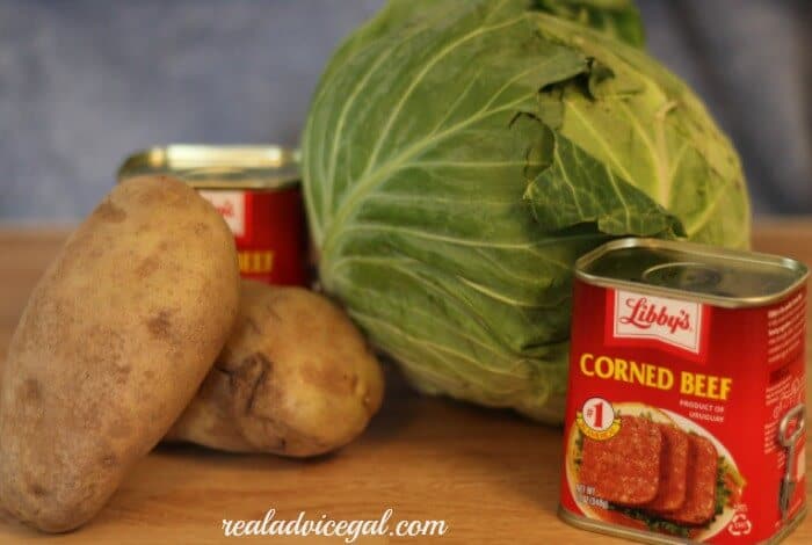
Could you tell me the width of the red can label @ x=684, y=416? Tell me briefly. Close to 0.102 metres.
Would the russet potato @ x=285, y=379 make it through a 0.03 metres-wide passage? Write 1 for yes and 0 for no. 0
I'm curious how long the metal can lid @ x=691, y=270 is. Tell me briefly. Somewhere around 0.077 metres.
